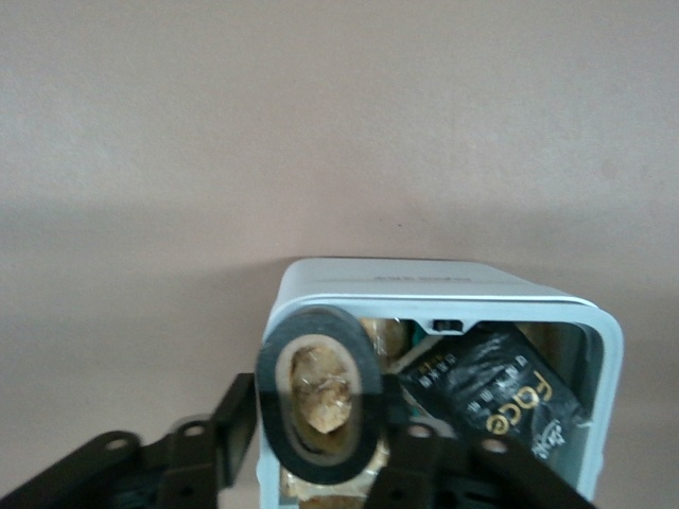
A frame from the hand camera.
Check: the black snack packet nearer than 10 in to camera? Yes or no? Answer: yes
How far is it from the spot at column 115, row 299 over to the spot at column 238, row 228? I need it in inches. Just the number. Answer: 3.7
